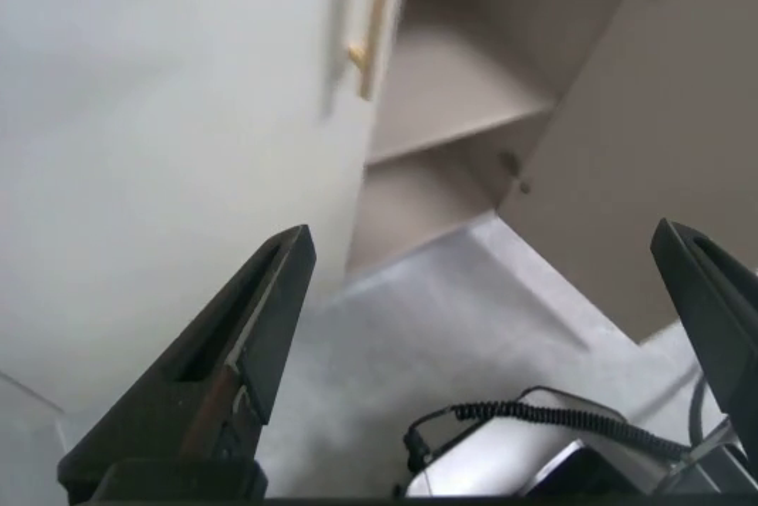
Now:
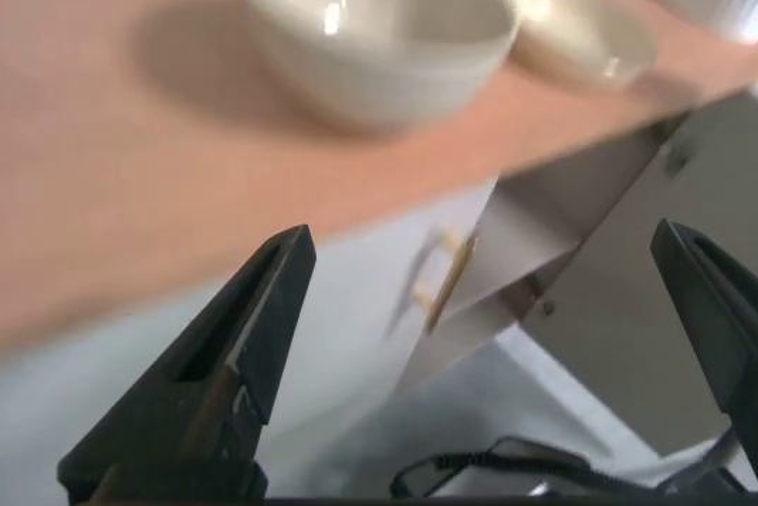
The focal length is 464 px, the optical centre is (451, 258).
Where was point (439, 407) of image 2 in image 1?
[410, 295]
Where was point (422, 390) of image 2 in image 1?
[392, 278]
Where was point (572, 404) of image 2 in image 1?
[551, 300]
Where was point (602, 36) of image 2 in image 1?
out of view
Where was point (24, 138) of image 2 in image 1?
out of view
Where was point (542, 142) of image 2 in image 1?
out of view
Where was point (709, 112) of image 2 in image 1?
out of view
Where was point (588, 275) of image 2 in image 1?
[567, 141]
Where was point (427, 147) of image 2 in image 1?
out of view
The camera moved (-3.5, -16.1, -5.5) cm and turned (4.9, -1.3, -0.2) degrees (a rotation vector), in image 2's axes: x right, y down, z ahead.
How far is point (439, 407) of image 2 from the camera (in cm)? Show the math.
In image 1: (410, 295)
Lens distortion: small
Without the rotation = (410, 295) rotated by (-4.9, 1.3, 0.2) degrees = (420, 335)
Disparity in y = 335 - 407 = -72 px
Pixels from centre = 335 - 258 = 77 px
Depth = (focal length * move down - pixels from centre * move ahead) / disparity = (464 * (-16.1) - 77 * (-5.5)) / (-72) = (-7470.4 - (-423.5)) / (-72) = -7046.9 / (-72) = 97.9 cm
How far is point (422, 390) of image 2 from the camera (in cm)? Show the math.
In image 1: (392, 278)
Lens distortion: small
Without the rotation = (392, 278) rotated by (-4.9, 1.3, 0.2) degrees = (402, 318)
Disparity in y = 318 - 390 = -72 px
Pixels from centre = 318 - 258 = 60 px
Depth = (focal length * move down - pixels from centre * move ahead) / disparity = (464 * (-16.1) - 60 * (-5.5)) / (-72) = (-7470.4 - (-330)) / (-72) = -7140.4 / (-72) = 99.2 cm
